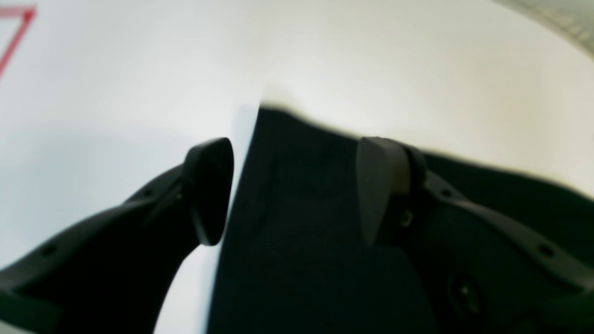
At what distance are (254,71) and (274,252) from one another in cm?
14.9

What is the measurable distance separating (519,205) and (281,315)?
228 mm

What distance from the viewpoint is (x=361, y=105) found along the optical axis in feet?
0.743

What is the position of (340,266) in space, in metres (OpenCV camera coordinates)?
(0.029, 0.071, 0.186)

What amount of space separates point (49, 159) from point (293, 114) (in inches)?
6.87

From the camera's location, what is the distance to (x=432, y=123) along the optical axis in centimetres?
23.5

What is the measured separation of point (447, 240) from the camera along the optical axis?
7.1 centimetres

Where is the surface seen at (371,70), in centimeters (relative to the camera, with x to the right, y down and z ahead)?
(6.6, -9.4, 23.9)

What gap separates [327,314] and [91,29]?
0.944ft

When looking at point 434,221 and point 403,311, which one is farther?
point 403,311

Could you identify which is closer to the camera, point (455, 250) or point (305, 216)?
point (455, 250)

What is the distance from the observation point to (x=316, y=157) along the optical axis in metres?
0.204

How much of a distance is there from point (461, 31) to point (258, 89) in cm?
23.9

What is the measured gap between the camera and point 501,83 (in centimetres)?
26.7

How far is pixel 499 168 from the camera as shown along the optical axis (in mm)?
233

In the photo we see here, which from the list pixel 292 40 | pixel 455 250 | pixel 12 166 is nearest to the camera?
pixel 455 250

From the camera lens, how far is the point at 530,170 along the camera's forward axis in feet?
0.786

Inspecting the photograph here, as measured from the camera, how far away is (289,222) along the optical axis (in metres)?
0.188

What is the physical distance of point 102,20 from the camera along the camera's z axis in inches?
8.11

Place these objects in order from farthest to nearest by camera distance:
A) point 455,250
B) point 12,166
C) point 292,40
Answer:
point 292,40 → point 12,166 → point 455,250

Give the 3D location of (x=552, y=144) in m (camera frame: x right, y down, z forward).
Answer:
(0.257, -0.027, 0.256)

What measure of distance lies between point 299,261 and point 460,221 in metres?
0.133
